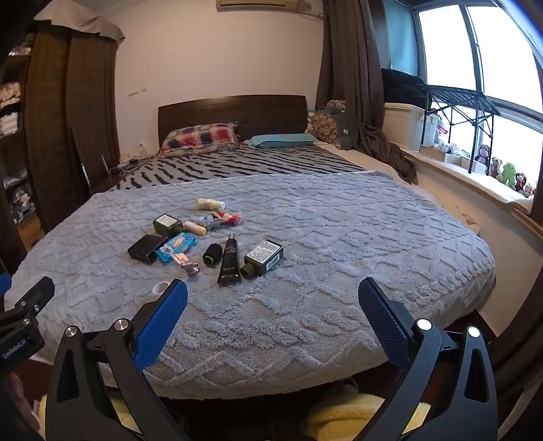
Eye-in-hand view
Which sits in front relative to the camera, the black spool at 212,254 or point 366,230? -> The closer one is the black spool at 212,254.
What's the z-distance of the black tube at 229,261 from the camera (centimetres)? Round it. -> Maybe 35 centimetres.
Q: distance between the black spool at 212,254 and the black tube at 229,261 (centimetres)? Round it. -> Best guess: 4 centimetres.
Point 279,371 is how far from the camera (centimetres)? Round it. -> Approximately 23 centimetres.
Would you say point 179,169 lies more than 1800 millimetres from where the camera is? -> Nope.
